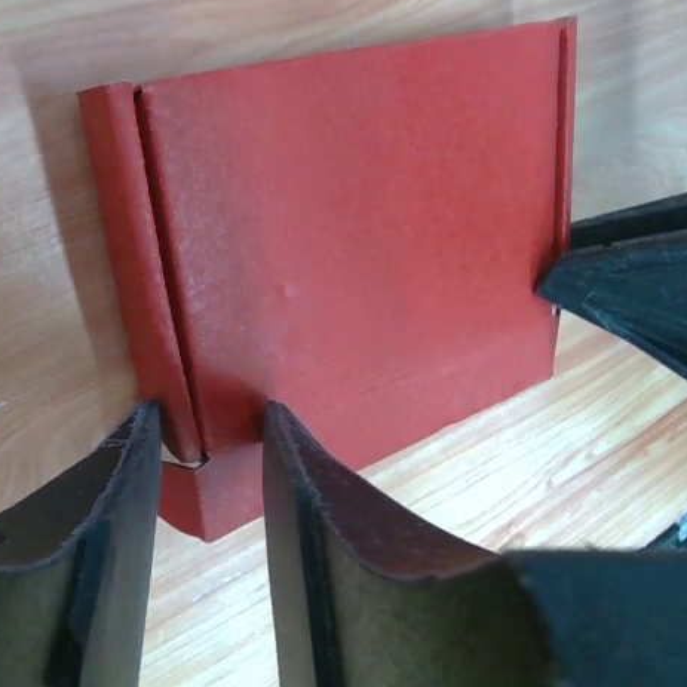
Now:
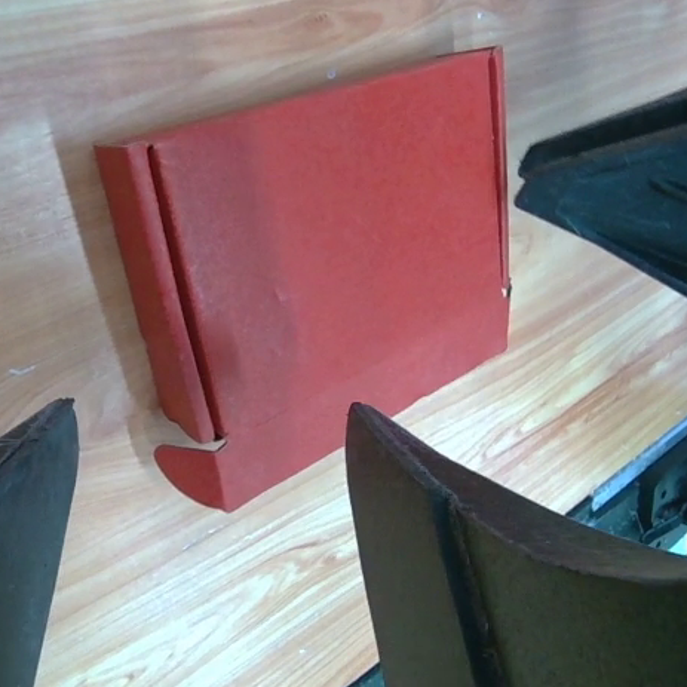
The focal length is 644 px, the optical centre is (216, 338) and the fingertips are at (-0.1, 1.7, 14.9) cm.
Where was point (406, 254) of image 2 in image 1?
[449, 259]
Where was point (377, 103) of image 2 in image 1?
[422, 68]
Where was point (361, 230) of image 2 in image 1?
[391, 221]
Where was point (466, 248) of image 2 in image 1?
[515, 254]
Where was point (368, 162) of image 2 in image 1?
[407, 139]
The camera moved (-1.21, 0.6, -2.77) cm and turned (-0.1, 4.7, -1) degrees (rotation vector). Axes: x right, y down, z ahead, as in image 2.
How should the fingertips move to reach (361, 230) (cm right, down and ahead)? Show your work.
Same point in image 1: (391, 221)
Lens distortion: small
Without the rotation = (391, 221) rotated by (0.1, -4.7, 1) degrees = (337, 225)
Disparity in x = 337 − 361 = -24 px
Pixels from centre = 337 − 216 = 121 px
Depth = (focal length × move right − pixels from centre × move ahead) ÷ disparity = (644 × (-1.21) − 121 × (-2.77)) ÷ (-24) = (-779.24 − (-335.17)) ÷ (-24) = -444.07 ÷ (-24) = 18.5 cm
Right of the camera = (x − centre x) × depth ÷ focal length = (361 − 216) × 18.5 ÷ 644 = 4.2 cm
Down from the camera = (y − centre y) × depth ÷ focal length = (230 − 338) × 18.5 ÷ 644 = -3.1 cm
From the fingertips = (right, down, depth) − fingertips = (4.2, -3.1, 18.5) − (-0.1, 1.7, 14.9) = (4.3, -4.8, 3.6) cm
If I closed now, would that point be between the fingertips? no
